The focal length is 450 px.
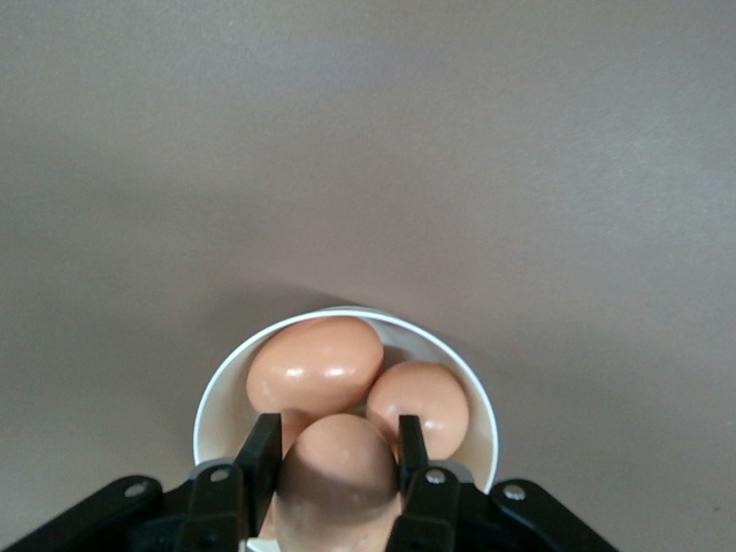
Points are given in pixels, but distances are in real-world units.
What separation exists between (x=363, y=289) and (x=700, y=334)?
0.528 feet

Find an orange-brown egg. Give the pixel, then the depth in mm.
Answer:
(336, 476), 134 mm

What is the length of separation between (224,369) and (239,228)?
0.064 metres

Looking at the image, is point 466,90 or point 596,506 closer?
point 466,90

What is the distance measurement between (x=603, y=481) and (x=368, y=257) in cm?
16.7

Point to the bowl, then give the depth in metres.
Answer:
[216, 397], 0.175 metres

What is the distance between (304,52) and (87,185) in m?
0.111

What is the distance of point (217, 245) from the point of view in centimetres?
20.0

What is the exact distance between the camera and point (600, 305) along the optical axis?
205 mm

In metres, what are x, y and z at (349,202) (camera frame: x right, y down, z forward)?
(-0.010, -0.033, 0.196)

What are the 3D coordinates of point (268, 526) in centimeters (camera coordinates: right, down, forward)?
(-3.7, 8.9, 15.9)

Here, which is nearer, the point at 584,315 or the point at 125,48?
the point at 125,48

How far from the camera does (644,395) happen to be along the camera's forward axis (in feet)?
0.706

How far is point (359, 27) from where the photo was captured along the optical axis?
0.180 meters

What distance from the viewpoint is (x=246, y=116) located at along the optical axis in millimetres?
188

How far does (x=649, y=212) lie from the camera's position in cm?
19.6

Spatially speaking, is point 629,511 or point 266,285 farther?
point 629,511

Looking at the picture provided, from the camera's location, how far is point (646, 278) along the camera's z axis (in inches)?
7.98

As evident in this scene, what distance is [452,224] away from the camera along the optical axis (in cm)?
19.8
